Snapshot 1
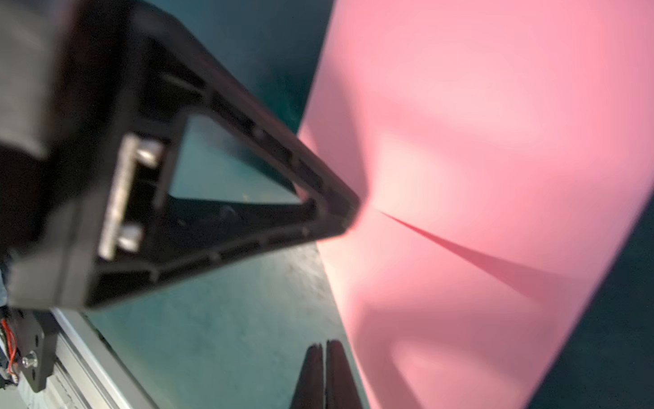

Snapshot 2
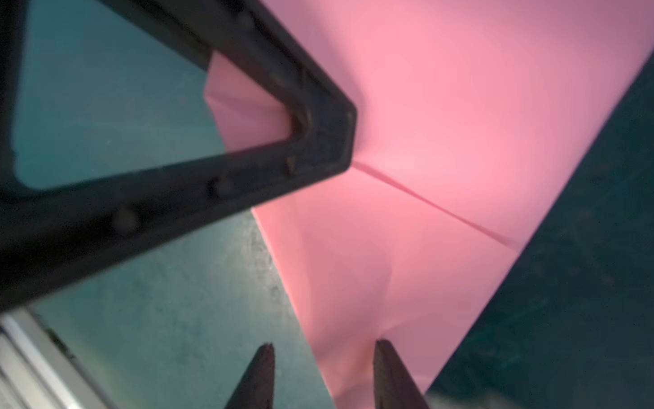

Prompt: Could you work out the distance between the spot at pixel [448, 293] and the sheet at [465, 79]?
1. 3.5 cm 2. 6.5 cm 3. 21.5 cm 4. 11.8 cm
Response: 2. 6.5 cm

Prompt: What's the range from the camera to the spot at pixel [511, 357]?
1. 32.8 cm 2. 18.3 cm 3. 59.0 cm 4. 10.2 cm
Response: 4. 10.2 cm

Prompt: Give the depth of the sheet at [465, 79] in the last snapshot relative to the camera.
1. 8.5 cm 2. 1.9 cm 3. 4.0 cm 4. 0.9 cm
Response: 1. 8.5 cm

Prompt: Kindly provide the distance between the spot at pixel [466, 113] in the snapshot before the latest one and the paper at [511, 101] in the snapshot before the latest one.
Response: 1.2 cm

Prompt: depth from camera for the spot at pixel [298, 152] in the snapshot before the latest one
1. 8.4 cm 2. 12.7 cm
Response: 1. 8.4 cm

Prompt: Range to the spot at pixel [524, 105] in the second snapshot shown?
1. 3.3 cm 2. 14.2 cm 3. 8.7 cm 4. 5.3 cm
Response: 3. 8.7 cm

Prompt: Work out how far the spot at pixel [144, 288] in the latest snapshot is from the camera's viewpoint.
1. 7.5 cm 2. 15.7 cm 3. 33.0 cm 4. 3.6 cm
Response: 2. 15.7 cm

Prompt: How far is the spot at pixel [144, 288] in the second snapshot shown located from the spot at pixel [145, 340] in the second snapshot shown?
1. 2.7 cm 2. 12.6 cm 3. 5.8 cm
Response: 1. 2.7 cm

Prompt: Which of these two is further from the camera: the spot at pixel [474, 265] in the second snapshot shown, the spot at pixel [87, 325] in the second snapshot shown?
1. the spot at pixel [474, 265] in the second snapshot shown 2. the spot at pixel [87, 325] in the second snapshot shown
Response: 2. the spot at pixel [87, 325] in the second snapshot shown

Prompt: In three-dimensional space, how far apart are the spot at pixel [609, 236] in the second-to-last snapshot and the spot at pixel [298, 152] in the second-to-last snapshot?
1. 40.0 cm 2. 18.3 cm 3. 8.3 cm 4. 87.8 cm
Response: 3. 8.3 cm

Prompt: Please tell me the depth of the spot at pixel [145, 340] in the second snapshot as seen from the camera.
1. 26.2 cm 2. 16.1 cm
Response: 2. 16.1 cm

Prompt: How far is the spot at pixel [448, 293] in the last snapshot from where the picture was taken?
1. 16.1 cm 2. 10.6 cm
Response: 2. 10.6 cm

